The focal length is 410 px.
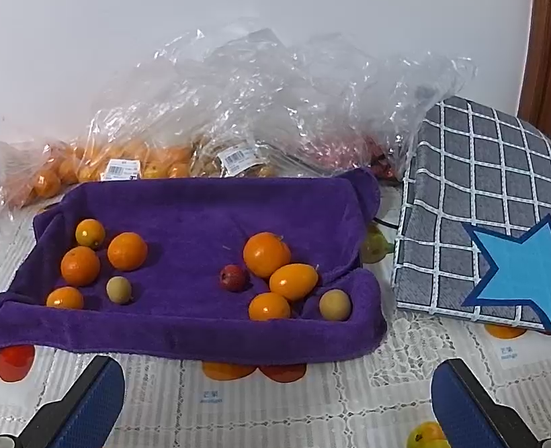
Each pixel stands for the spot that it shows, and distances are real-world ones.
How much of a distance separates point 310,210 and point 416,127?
0.501 ft

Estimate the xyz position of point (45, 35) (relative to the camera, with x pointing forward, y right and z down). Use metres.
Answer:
(0.504, -0.342, -0.286)

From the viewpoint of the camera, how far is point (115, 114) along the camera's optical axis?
21.21 inches

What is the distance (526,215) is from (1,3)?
76.6 centimetres

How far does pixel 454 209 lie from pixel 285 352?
0.243 m

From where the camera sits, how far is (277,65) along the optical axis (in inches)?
19.19

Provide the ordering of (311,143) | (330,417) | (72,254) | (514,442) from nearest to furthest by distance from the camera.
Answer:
(514,442) → (330,417) → (72,254) → (311,143)

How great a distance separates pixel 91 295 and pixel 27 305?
0.067m

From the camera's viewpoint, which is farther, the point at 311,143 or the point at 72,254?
the point at 311,143

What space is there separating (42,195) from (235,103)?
0.300m

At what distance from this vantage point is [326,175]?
0.490 m

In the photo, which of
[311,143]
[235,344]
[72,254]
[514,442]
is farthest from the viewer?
[311,143]

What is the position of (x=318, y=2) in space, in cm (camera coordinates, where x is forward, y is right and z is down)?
(51.8, 6.0, -31.1)

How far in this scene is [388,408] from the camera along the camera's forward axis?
0.899 ft

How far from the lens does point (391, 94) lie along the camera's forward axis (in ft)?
1.393

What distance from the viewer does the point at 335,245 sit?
0.408 meters

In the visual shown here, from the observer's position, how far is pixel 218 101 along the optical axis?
0.534 m

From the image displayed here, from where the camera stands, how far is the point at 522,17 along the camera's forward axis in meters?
0.522

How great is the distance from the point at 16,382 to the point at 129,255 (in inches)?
6.56

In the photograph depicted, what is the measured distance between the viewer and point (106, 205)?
474mm

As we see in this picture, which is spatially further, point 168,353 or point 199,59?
point 199,59

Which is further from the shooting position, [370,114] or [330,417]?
[370,114]

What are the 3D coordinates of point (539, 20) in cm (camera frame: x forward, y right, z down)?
(50.0, 41.5, -33.0)
